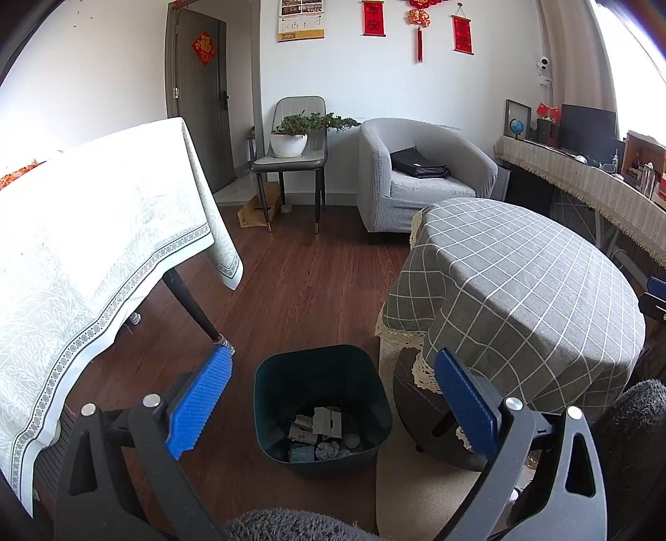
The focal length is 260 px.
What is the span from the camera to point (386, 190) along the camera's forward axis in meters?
1.122

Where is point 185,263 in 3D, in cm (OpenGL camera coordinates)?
(-80.6, 6.9, -125.9)

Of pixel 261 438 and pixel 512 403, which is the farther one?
pixel 261 438

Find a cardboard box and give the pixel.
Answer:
(258, 208)

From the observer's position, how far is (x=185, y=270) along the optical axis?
1.206m

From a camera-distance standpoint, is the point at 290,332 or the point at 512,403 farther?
the point at 290,332

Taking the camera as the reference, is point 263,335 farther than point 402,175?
No

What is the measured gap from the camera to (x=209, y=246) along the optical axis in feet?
1.794

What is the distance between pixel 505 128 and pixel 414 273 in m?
1.822

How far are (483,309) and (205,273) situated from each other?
1235mm

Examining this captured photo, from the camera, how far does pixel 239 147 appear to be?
2.488 metres

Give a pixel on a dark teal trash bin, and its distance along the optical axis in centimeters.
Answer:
(323, 410), 57.8 centimeters

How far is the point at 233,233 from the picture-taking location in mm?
1534

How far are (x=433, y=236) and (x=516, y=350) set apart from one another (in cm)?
19.9

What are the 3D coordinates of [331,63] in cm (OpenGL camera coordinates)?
(0.1, 140.2, -125.7)

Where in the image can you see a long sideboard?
(591, 183)

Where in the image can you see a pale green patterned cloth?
(92, 250)

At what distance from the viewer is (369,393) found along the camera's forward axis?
47.8cm

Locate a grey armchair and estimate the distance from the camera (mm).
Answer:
(421,175), 1232 mm

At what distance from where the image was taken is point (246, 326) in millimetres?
901

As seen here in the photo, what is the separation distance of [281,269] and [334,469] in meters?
0.933

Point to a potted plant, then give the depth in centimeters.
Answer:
(291,142), 129.8 centimeters

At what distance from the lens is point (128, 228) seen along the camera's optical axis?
1.026 ft
